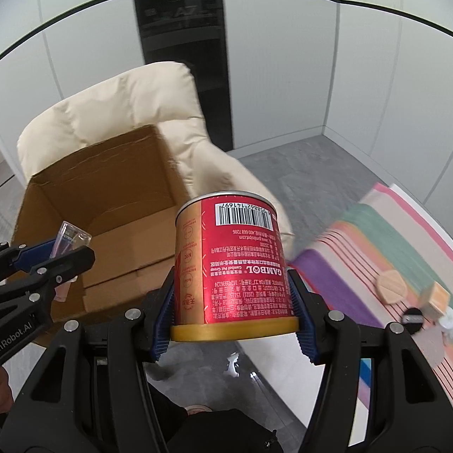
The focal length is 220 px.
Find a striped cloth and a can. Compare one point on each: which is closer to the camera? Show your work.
Striped cloth: pixel (385, 231), depth: about 37.8 cm
Can: pixel (232, 290), depth: about 7.6 cm
Compare the depths: 7.6 < 37.8
Answer: can
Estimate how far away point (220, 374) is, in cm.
59.6
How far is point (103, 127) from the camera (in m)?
0.450
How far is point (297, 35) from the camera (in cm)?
81.9
